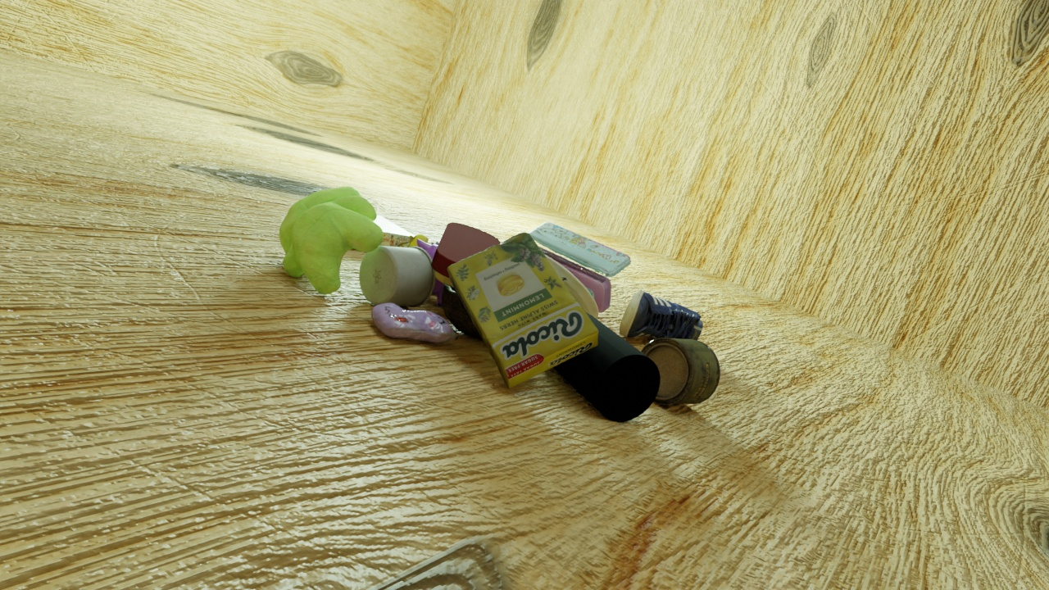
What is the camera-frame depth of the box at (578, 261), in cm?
144.4
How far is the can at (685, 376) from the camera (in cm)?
102.5
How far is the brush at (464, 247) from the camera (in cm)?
104.4
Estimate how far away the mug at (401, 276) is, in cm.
102.6
